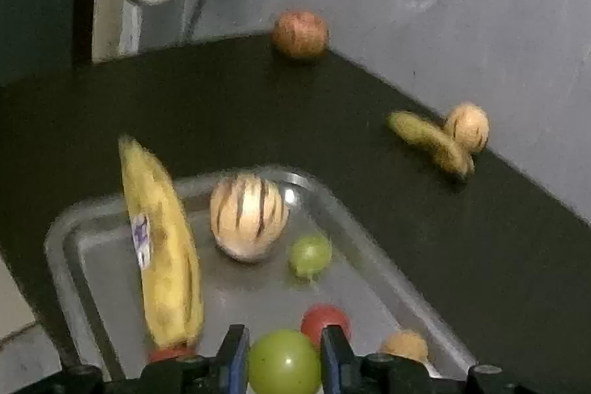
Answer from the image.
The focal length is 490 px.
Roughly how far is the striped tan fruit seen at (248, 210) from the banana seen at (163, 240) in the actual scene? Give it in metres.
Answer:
0.052 m
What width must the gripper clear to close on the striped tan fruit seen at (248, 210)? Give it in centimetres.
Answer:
4.8 cm
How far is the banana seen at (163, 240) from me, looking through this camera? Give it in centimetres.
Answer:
27.6 cm
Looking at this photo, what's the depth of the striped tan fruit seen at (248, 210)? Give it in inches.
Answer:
11.4 in
